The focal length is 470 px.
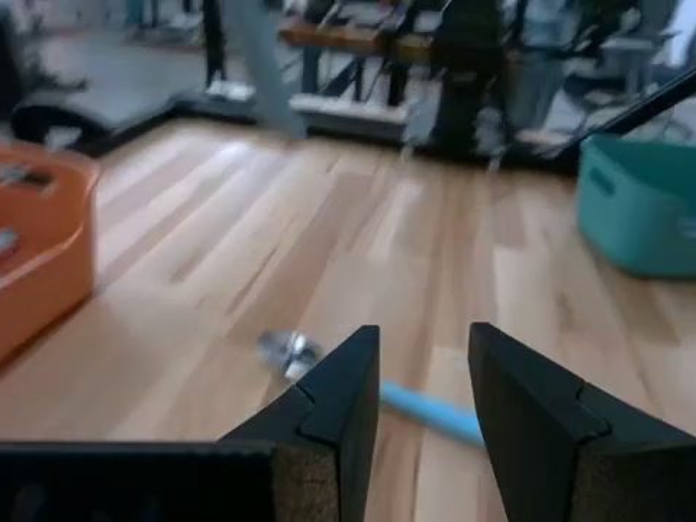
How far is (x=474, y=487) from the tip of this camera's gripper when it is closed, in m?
0.14

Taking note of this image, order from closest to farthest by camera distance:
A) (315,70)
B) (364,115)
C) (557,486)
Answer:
1. (557,486)
2. (364,115)
3. (315,70)

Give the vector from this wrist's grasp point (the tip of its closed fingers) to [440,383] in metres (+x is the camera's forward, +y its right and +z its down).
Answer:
(0.163, 0.035, 0.052)

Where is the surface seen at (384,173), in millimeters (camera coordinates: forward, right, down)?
(535, 43, -100)

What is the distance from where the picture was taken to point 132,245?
37.7cm

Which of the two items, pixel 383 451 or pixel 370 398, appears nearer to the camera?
pixel 370 398

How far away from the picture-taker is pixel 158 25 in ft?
17.28

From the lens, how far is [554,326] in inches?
12.61

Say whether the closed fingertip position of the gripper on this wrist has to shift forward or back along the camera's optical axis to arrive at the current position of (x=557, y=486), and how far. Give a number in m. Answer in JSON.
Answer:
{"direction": "back", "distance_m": 0.045}

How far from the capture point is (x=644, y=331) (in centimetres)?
32.0

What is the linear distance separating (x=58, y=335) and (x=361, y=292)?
189 mm

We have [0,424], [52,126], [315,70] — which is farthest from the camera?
[315,70]

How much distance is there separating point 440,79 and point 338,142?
0.486 ft

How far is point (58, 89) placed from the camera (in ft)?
11.21

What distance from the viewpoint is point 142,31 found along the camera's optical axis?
17.074 feet

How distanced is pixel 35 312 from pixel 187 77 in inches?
163.53

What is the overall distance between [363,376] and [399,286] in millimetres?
277

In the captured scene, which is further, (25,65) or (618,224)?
(25,65)

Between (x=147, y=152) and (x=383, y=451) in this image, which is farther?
(x=147, y=152)

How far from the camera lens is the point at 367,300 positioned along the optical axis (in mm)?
334

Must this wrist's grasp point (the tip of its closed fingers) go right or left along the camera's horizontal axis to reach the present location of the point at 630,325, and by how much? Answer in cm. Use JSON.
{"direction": "right", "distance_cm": 18.7}

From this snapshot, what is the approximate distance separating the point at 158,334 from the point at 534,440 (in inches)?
10.50

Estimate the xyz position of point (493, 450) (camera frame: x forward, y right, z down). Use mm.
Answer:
(87, 28, 36)

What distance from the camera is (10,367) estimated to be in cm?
26.7

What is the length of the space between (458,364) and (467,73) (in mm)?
381

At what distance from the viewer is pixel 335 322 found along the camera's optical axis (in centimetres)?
31.4

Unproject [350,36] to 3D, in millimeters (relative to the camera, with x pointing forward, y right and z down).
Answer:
(1504, 10, -715)
